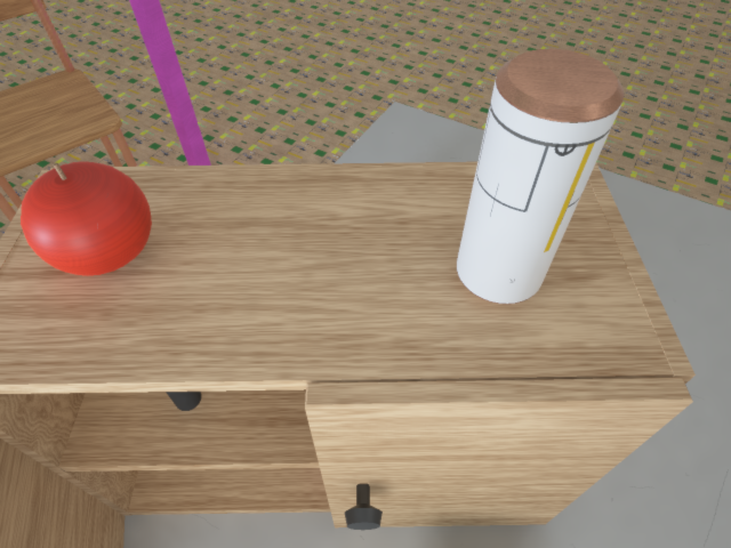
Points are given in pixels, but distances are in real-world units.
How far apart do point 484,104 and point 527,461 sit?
7.507 feet

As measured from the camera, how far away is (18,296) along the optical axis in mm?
307

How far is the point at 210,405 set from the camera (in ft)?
1.336

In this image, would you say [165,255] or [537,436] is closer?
[537,436]

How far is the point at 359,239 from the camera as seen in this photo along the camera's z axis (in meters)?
0.334

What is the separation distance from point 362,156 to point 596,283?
0.585 meters

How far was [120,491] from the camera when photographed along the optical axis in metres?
0.472

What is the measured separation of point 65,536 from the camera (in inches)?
14.92

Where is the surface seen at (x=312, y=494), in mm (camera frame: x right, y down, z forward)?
(-53, 219, 494)

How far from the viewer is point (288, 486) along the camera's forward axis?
0.499m

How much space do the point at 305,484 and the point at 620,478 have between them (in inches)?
12.68

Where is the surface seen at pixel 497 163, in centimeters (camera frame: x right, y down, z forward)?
(6.1, -5.1, 22.9)

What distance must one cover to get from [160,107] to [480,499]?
244.3cm

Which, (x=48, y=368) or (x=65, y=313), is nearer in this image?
(x=48, y=368)

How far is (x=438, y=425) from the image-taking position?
0.283m

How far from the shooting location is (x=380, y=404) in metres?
0.262

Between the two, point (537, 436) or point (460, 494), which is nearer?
point (537, 436)
